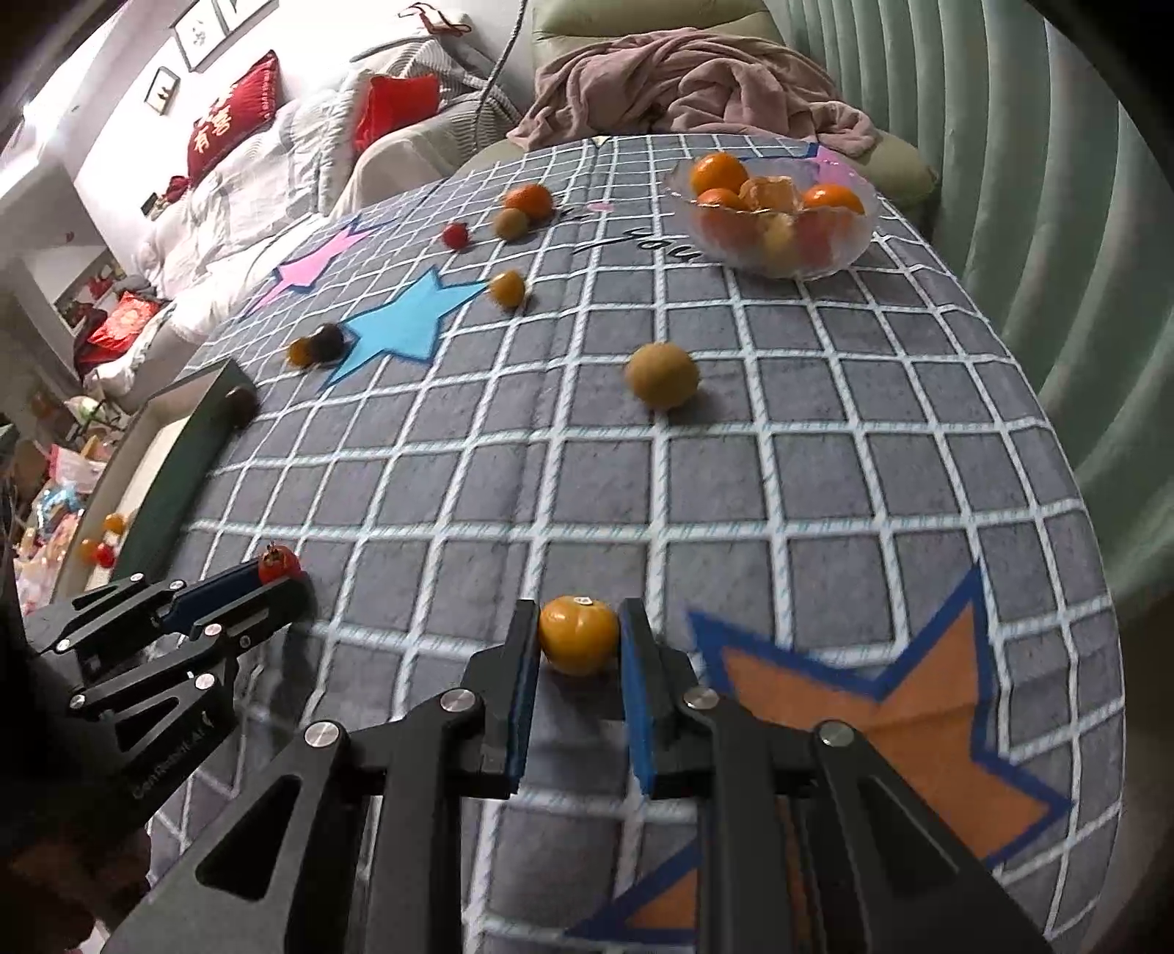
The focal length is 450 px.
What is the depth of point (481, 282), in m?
0.266
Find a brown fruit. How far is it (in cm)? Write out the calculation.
Pixel: (662, 376)
Edges: (637, 350), (687, 399)
Size in the image = sqrt((687 - 637)**2 + (399 - 350)**2) = 70 px
Real size ~ 2.6 cm
Distance = focal length * real size / size in the image = 450 * 2.6 / 70 = 16.7 cm
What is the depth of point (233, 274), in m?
1.041
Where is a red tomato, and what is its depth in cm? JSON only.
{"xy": [279, 561], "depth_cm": 15.5}
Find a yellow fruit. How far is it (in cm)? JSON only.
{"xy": [577, 627], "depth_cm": 10.8}
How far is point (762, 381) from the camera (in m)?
0.169
